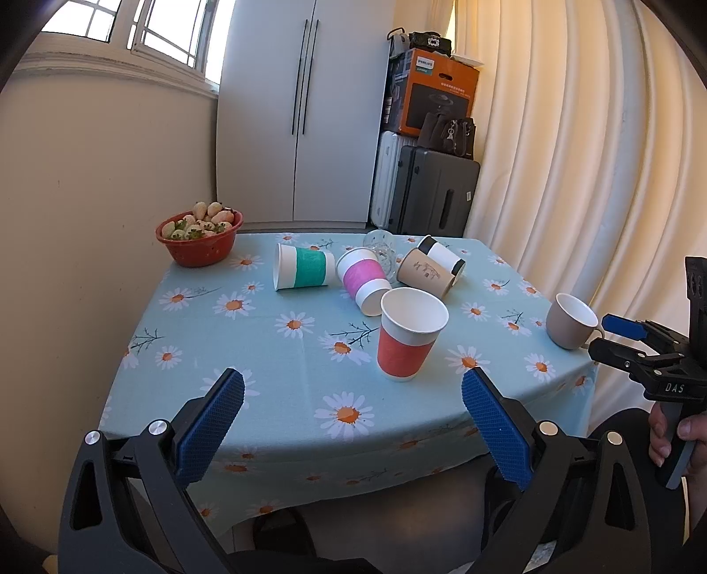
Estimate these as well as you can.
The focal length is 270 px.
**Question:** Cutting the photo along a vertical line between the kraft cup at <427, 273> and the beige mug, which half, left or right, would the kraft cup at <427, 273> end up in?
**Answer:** left

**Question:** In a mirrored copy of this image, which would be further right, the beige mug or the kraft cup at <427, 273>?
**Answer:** the kraft cup

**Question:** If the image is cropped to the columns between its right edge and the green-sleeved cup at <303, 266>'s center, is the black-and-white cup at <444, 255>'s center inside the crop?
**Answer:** yes

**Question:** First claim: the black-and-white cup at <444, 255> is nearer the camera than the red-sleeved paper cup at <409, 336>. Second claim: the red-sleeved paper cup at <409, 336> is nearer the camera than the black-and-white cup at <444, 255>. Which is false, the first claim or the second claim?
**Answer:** the first claim

